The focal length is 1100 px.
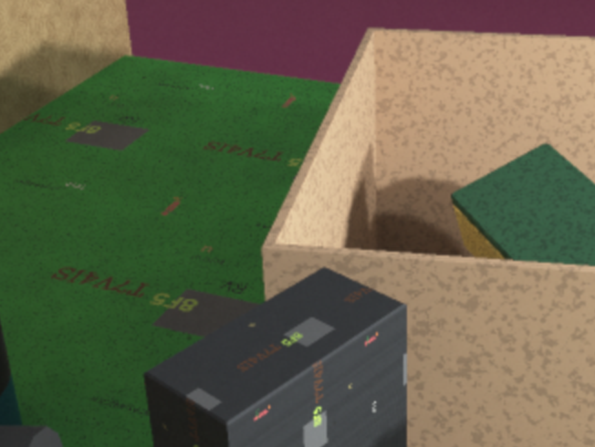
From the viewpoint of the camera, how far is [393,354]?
0.392 metres

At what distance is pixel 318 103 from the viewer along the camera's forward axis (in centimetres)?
98.9

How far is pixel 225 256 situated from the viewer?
76.4 centimetres

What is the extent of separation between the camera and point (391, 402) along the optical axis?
40.1 cm

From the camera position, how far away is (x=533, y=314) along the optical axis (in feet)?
1.394

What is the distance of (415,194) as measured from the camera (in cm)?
70.0

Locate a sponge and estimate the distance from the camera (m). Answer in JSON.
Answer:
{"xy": [550, 218], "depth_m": 0.523}
